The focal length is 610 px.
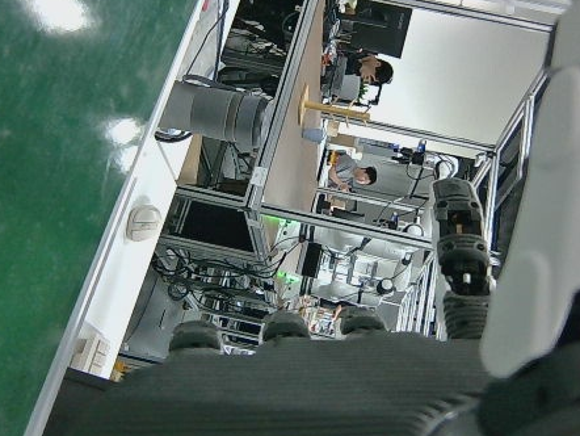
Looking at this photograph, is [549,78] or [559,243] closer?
[559,243]

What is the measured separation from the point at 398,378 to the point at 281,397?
0.018 metres

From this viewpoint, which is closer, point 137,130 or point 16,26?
point 16,26

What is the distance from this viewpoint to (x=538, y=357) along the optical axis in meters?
0.066

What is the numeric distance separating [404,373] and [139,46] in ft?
0.674

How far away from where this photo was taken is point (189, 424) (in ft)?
0.277

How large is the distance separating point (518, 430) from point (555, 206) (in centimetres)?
2.5

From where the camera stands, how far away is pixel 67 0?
0.186m

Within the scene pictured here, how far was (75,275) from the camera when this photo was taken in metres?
0.250

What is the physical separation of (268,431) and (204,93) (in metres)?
0.799

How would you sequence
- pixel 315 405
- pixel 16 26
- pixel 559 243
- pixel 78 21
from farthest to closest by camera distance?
pixel 78 21 → pixel 16 26 → pixel 315 405 → pixel 559 243

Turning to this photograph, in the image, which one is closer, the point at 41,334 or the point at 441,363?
the point at 441,363

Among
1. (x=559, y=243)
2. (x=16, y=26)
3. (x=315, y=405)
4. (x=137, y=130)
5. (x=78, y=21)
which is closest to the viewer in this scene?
(x=559, y=243)

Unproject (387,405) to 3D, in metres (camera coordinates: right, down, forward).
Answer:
(0.013, 0.025, 0.082)

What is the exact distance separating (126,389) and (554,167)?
6.8cm

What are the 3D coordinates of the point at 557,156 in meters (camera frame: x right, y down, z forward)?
(0.032, -0.007, 0.070)

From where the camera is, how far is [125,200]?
0.289m

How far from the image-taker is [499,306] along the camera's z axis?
7.4cm

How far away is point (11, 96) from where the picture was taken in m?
0.170

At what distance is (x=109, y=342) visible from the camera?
111.7 centimetres

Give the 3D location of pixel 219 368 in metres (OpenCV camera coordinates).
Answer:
(-0.011, 0.024, 0.098)

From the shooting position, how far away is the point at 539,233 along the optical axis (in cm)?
7.0
